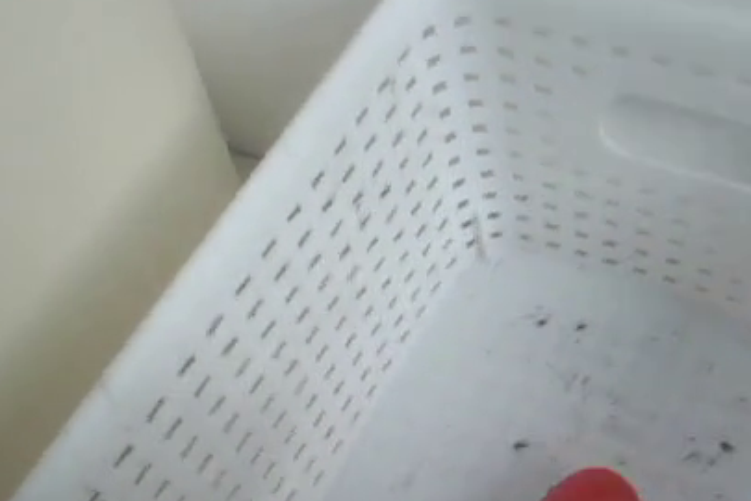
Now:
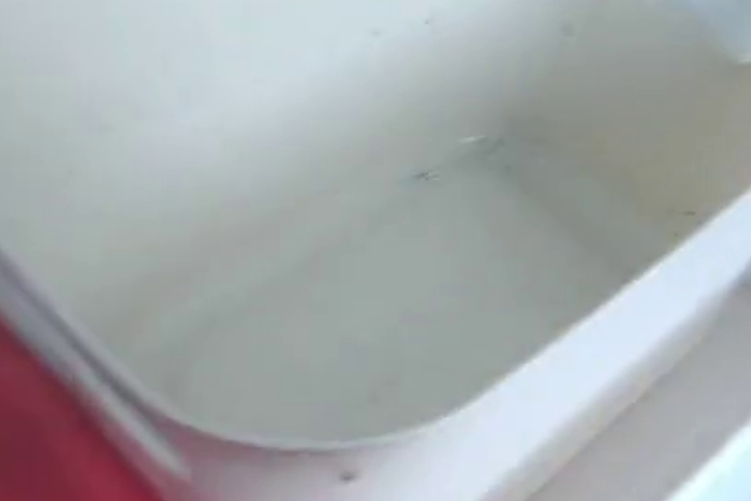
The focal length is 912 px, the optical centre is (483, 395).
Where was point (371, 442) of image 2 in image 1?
out of view
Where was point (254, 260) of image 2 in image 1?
out of view
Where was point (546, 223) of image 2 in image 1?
hidden
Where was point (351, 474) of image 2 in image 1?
out of view
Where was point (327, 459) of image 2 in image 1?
out of view
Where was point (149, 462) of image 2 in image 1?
out of view
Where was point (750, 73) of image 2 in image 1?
out of view
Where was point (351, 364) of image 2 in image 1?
out of view
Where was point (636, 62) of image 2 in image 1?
out of view
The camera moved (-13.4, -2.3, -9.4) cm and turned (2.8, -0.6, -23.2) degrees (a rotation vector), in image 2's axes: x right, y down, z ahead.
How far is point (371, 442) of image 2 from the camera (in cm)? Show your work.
In image 1: out of view, so can't triangulate
Estimated depth ≈ 17.8 cm
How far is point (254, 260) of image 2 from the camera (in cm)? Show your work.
In image 1: out of view, so can't triangulate
Estimated depth ≈ 36.9 cm
